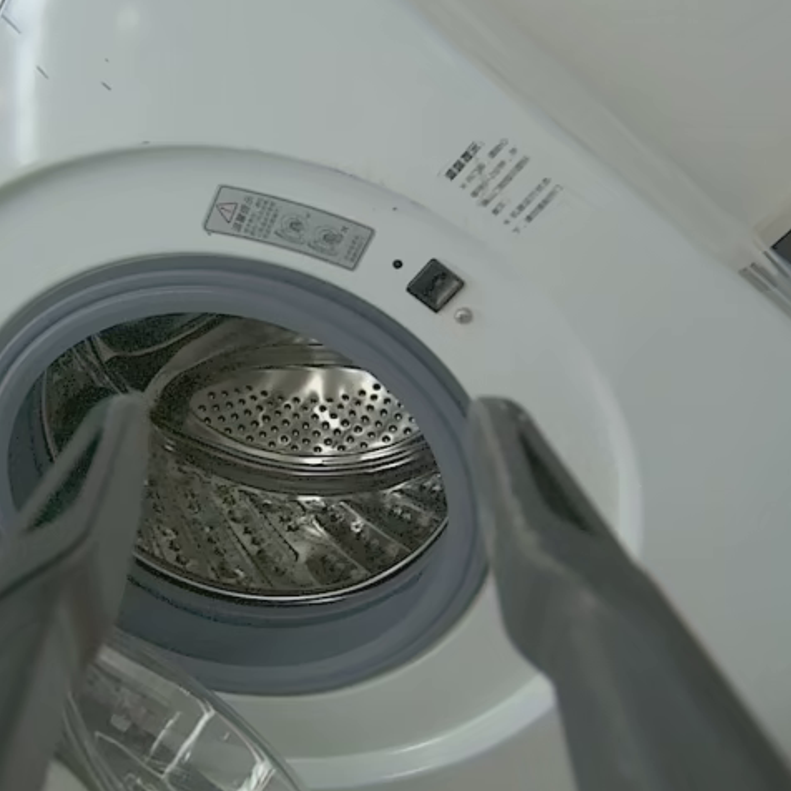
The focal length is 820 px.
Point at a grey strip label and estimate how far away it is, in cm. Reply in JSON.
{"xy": [251, 215], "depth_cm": 42.1}
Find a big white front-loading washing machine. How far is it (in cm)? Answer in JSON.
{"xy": [133, 162], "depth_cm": 40.9}
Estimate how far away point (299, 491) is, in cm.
86.1
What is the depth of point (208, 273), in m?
0.439
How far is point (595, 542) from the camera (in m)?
0.086
